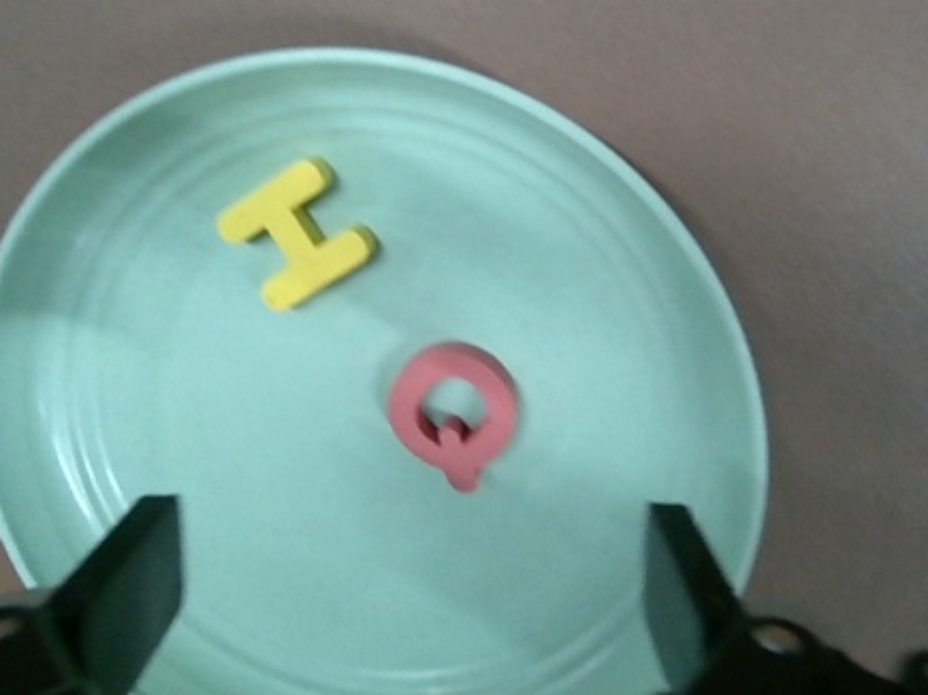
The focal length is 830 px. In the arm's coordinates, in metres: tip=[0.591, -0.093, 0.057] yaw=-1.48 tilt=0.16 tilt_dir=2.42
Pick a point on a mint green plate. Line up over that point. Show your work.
Mint green plate: pixel (675, 267)
Where the gripper would land: (451, 433)
Error right in the picture ≈ 0.055 m
Error up in the picture ≈ 0.047 m
Picture right, in the arm's axes = (cos(yaw), sin(yaw)) = (cos(-1.48), sin(-1.48)) = (0.091, -0.996)
Picture up, in the arm's axes = (-sin(yaw), cos(yaw)) = (0.996, 0.091)
Move = error right · picture right + error up · picture up = 0.055 · (0.091, -0.996) + 0.047 · (0.996, 0.091) = (0.052, -0.051) m
New position = tip + move = (0.591, -0.093) + (0.052, -0.051) = (0.643, -0.144) m
Distance to move = √(0.052² + (-0.051)²) = 0.073 m
Lined up already (within 0.02 m)? 0.073 ≥ 0.02, so no
